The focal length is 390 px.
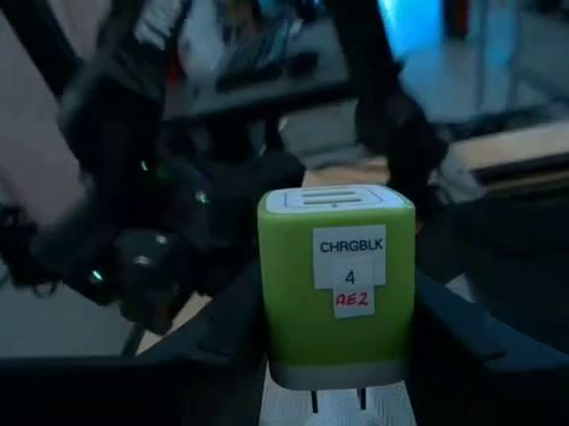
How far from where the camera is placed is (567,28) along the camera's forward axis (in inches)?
127.45

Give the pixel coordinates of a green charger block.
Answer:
(339,282)

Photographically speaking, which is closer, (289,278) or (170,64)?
(289,278)

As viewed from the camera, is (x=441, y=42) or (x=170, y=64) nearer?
(x=170, y=64)

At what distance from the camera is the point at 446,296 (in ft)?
0.267

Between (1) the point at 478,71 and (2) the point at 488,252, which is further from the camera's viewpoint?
(1) the point at 478,71

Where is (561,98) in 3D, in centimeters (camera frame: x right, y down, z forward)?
(175.9, -72.7, 238.6)

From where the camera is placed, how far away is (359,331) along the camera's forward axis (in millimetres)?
79

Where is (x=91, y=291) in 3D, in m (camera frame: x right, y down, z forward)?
(-0.146, 0.060, 0.293)

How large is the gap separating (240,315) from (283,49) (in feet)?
3.139

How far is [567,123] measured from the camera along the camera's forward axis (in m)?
0.590

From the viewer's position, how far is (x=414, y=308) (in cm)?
8.0

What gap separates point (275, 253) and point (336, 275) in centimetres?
1.3

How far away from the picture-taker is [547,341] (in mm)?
291

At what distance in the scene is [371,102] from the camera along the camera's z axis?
1.314ft

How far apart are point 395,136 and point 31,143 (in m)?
1.899

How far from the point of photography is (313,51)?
0.859 meters
